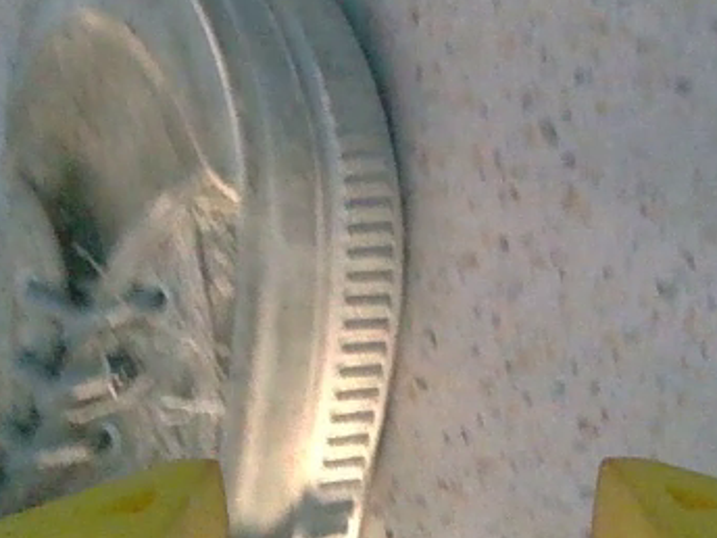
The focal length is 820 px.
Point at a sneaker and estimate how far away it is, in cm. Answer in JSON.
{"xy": [196, 290], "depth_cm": 16.0}
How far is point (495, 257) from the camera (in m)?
0.17
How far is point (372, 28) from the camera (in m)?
0.20
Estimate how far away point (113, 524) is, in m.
0.07
